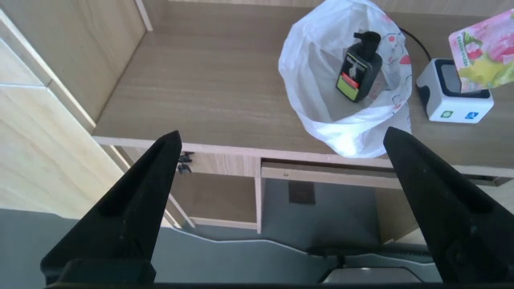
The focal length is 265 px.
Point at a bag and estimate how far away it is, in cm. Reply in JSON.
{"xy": [353, 132], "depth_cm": 39.3}
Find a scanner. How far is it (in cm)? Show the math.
Position in the image: (449, 101)
Edge pixels: (421, 74), (478, 121)
Size in pixels = √((478 - 421)² + (121 - 74)²) = 74 px
Actual size ≈ 12.8 cm
Depth = focal length × actual size / size in pixels = 265 × 12.8 / 74 = 45.8 cm
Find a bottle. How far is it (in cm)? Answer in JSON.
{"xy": [359, 68], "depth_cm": 45.2}
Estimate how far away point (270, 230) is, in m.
1.055
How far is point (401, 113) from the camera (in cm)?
45.5
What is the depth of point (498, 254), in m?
0.069
